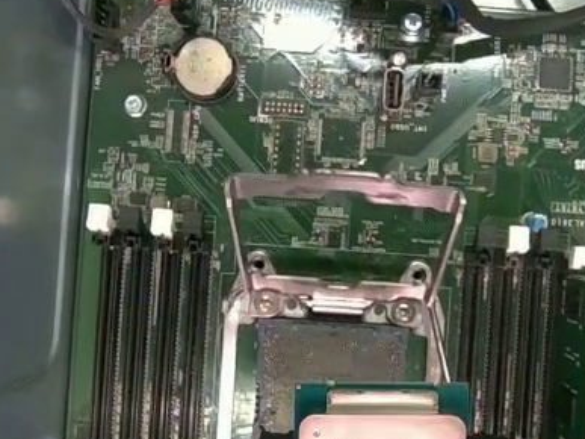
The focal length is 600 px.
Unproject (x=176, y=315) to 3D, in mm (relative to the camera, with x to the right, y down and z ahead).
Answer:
(-40, 33, 211)

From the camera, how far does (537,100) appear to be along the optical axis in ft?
0.676

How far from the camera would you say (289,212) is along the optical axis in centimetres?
21.1

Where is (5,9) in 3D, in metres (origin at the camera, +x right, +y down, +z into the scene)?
(-0.077, -0.056, 0.168)

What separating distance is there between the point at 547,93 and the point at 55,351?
0.192 metres

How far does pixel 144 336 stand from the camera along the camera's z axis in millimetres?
211

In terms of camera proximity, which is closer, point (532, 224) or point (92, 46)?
point (532, 224)

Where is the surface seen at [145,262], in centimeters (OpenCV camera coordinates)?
(-5.0, 1.5, 21.0)

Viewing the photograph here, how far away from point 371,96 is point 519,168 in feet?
0.191

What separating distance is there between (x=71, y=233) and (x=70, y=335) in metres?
0.035

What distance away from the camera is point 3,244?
17.5 cm

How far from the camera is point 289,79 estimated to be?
0.213 m

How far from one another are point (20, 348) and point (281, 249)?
8.7cm

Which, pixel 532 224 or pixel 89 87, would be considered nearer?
pixel 532 224

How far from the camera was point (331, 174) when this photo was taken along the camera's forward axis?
210mm

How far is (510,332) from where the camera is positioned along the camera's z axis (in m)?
0.201

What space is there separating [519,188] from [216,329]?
0.117m

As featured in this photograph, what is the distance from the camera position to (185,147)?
215 millimetres

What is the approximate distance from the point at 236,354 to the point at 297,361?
2.1cm

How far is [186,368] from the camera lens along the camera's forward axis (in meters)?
0.210
